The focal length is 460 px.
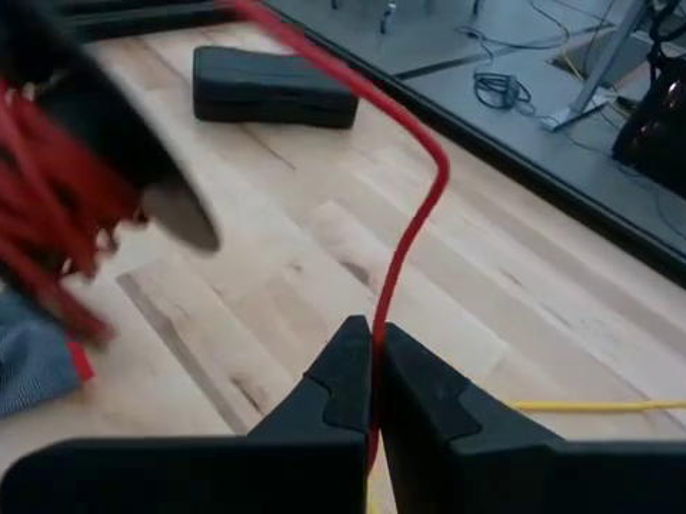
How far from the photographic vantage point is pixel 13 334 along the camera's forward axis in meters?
0.225

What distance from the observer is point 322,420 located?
0.061m

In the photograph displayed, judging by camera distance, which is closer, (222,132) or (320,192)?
(320,192)

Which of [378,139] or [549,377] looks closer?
[549,377]

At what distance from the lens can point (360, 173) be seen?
417 mm

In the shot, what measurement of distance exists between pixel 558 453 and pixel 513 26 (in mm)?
3956

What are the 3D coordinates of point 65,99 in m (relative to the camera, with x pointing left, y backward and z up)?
(0.052, -0.084, 0.029)

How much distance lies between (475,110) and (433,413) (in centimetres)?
245.3

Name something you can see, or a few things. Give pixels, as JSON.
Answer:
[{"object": "red cord", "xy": [402, 253]}]

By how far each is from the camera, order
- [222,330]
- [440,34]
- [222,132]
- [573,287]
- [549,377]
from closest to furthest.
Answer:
[222,330]
[549,377]
[573,287]
[222,132]
[440,34]

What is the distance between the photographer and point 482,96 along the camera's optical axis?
2.446m

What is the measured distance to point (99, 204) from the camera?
84 mm

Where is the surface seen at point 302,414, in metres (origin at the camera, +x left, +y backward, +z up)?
(0.006, -0.062, -0.021)

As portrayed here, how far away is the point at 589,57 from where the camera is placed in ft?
10.029

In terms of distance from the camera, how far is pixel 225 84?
16.13 inches

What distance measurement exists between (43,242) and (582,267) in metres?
0.394

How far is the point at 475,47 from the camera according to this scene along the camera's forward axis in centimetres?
295.4

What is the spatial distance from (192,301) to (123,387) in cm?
6.5
